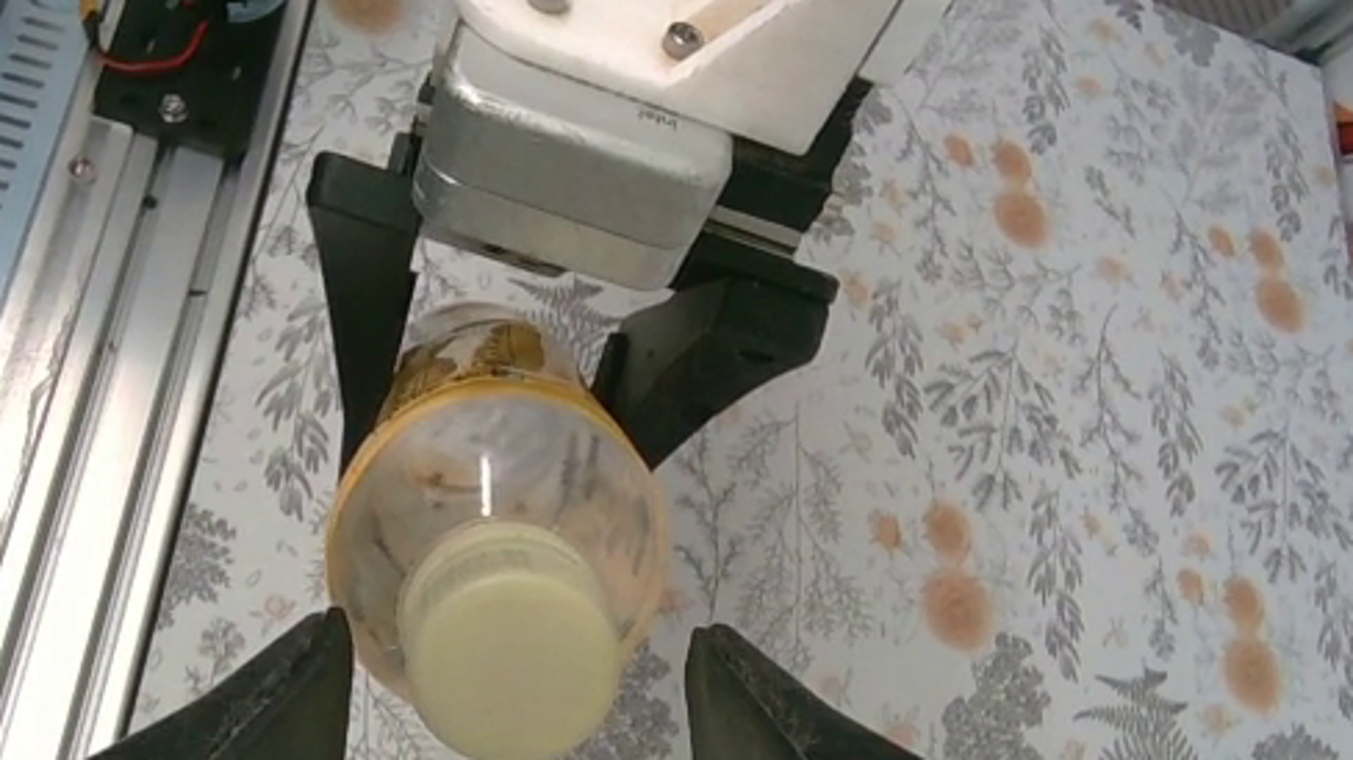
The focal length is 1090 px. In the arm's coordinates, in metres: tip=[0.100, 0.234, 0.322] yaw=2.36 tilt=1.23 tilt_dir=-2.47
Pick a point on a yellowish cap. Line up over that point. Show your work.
Yellowish cap: at (508, 636)
Going straight down, the gripper lands at: (516, 646)
Gap right in the picture ≈ -0.001 m
Gap up in the picture ≈ 0.001 m
Picture right, in the arm's axes = (cos(yaw), sin(yaw)) = (cos(2.36), sin(2.36)) = (-0.710, 0.704)
Picture up, in the arm's axes = (-sin(yaw), cos(yaw)) = (-0.704, -0.710)
Move = gap right · picture right + gap up · picture up = -0.001 · (-0.710, 0.704) + 0.001 · (-0.704, -0.710) = (0.000, -0.001) m
Target = tip + move = (0.100, 0.234) + (0.000, -0.001) = (0.100, 0.233) m
Length of the move = √(0.000² + (-0.001)²) = 0.001 m
Lined up before the move (within 0.02 m)? 0.001 < 0.02, so yes
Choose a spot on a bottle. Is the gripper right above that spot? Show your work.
Bottle: at (503, 525)
Going straight down, the gripper lands at: (516, 646)
Gap right in the picture ≈ 0.000 m
Gap up in the picture ≈ 0.018 m
Picture right, in the arm's axes = (cos(yaw), sin(yaw)) = (cos(2.36), sin(2.36)) = (-0.710, 0.704)
Picture up, in the arm's axes = (-sin(yaw), cos(yaw)) = (-0.704, -0.710)
Move = gap right · picture right + gap up · picture up = 0.000 · (-0.710, 0.704) + 0.018 · (-0.704, -0.710) = (-0.013, -0.013) m
Target = tip + move = (0.100, 0.234) + (-0.013, -0.013) = (0.087, 0.221) m
Length of the move = √((-0.013)² + (-0.013)²) = 0.018 m
Lined up (within 0.02 m)? 0.018 < 0.02, so yes
